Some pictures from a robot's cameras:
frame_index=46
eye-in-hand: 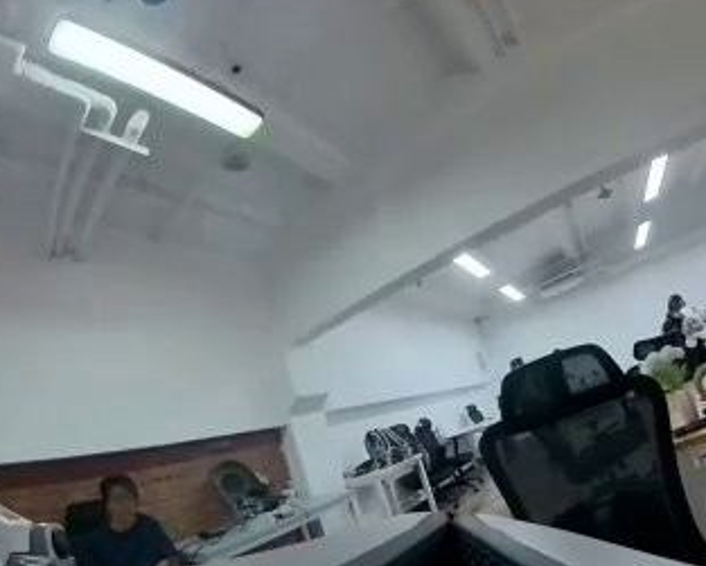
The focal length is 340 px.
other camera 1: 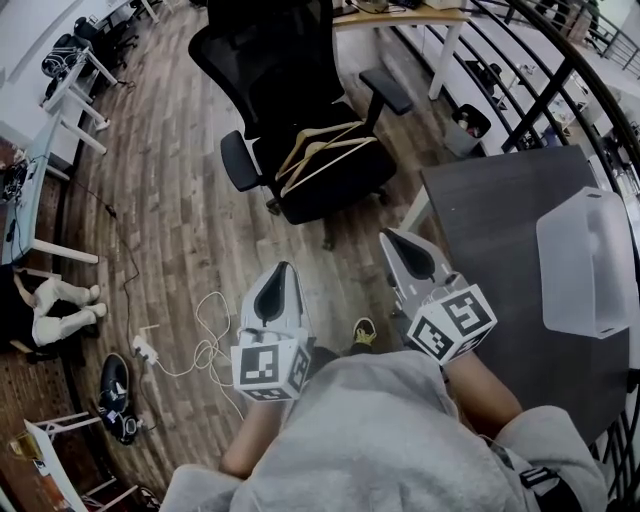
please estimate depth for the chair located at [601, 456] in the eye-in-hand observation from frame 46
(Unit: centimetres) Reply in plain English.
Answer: Depth: 63 centimeters.
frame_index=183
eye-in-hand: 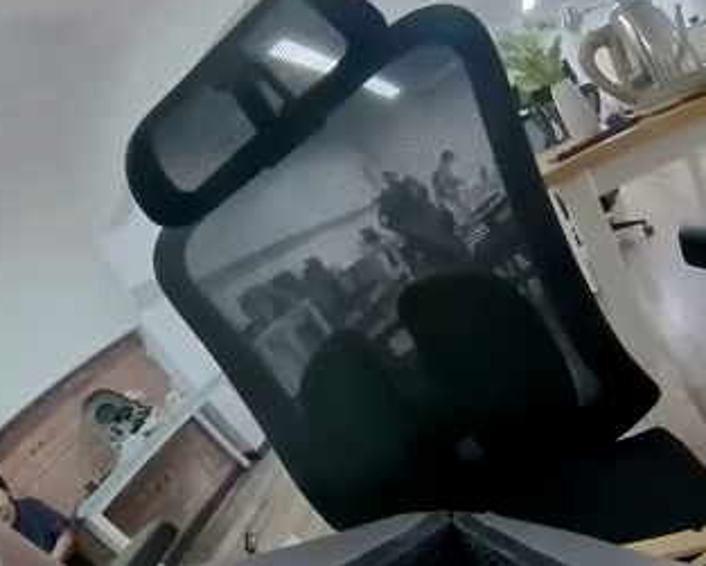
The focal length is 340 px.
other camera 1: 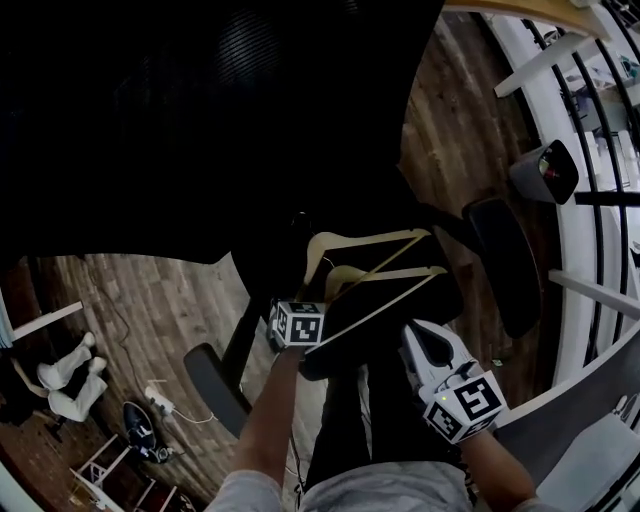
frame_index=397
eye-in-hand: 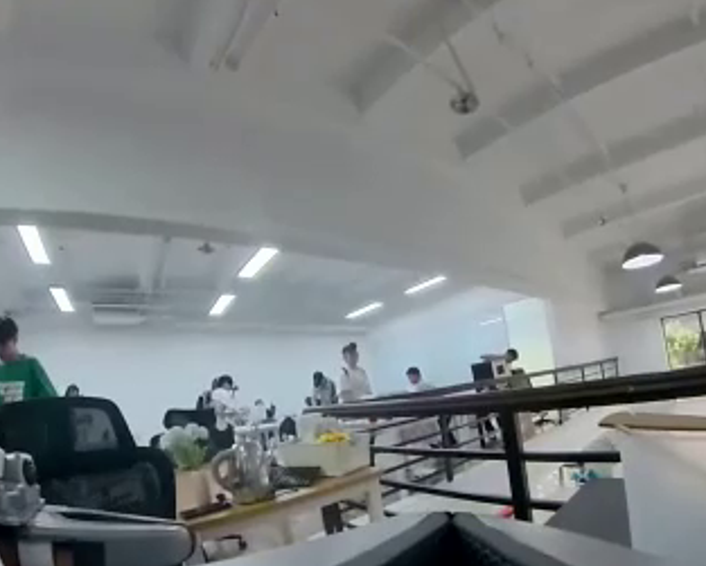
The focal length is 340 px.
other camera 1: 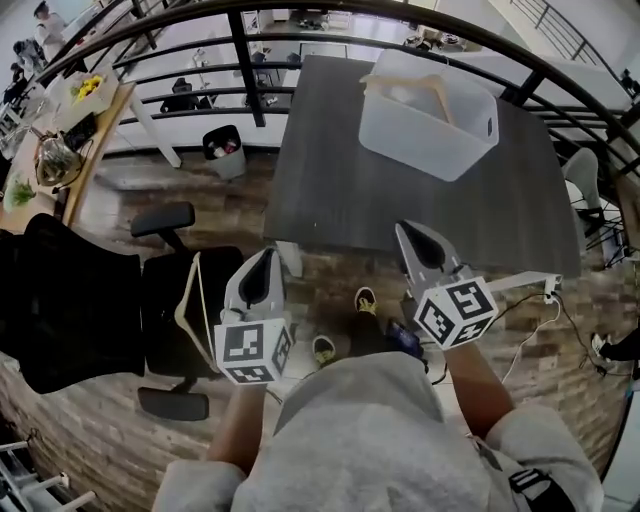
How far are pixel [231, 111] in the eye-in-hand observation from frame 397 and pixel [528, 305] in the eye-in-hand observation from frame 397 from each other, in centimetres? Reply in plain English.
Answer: About 474 centimeters apart.
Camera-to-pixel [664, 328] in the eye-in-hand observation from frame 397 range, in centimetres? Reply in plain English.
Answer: Maybe 451 centimeters.
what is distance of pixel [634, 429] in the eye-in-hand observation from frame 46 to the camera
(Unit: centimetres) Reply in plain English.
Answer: Pixel [634, 429] in the eye-in-hand observation from frame 46 sits about 61 centimeters away.
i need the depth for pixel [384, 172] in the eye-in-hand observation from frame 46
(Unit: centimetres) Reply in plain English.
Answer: The camera is 287 centimeters from pixel [384, 172] in the eye-in-hand observation from frame 46.
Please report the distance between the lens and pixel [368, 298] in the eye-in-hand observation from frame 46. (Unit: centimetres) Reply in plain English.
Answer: I'd estimate 279 centimeters.
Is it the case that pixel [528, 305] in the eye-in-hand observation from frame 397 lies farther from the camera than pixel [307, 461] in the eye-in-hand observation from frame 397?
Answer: Yep.
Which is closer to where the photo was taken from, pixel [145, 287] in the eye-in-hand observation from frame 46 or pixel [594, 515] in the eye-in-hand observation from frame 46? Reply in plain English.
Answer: I'd say pixel [594, 515] in the eye-in-hand observation from frame 46.
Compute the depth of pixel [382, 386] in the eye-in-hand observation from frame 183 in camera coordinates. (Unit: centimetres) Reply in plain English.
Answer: 39 centimeters from the camera.
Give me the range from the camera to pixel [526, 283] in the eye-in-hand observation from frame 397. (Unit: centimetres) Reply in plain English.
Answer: That's 442 centimeters.
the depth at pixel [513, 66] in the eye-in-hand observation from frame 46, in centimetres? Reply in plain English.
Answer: About 227 centimeters.
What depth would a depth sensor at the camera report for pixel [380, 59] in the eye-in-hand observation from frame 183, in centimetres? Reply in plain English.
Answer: Pixel [380, 59] in the eye-in-hand observation from frame 183 sits about 36 centimeters away.
